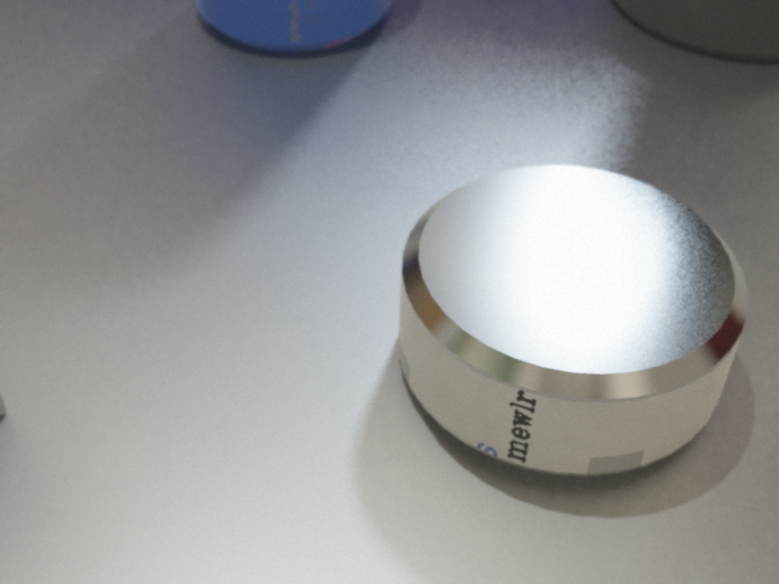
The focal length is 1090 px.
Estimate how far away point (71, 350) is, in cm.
28.8
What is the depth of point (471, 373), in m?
0.246
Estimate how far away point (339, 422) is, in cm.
27.2
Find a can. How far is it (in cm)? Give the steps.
Location: (568, 318)
Opposite edges: (402, 265), (727, 373)
Size in pixels = √((727 - 402)² + (373 - 265)²) = 342 px
True size ≈ 8.1 cm
Distance from the camera = focal length × true size / size in pixels = 1090 × 8.1 / 342 = 25.8 cm
